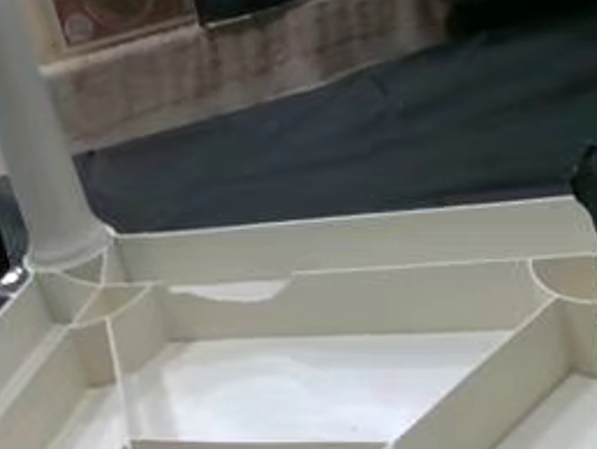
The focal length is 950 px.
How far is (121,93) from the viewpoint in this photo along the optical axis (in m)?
1.120

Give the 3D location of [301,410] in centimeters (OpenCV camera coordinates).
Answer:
(0.1, 7.4, 39.6)

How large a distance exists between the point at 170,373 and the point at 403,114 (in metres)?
0.297

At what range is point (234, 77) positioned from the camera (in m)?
1.123

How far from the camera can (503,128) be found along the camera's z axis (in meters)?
0.597

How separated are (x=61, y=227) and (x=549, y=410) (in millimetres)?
275

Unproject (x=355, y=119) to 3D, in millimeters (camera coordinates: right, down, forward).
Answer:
(40, -77, 680)

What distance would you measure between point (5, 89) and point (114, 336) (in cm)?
14.3

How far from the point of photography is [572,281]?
0.390 metres

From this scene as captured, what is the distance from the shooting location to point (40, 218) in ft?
1.676

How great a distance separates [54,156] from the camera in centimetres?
50.4

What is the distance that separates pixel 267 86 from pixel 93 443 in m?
0.769

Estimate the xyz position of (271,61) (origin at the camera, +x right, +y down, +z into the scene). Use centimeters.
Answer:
(-3.2, -19.7, 112.0)

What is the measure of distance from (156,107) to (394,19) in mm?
305

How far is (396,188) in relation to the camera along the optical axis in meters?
0.554

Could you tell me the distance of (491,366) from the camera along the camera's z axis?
13.94 inches

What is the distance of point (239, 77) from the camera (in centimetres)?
112.4

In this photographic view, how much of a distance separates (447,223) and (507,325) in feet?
0.216
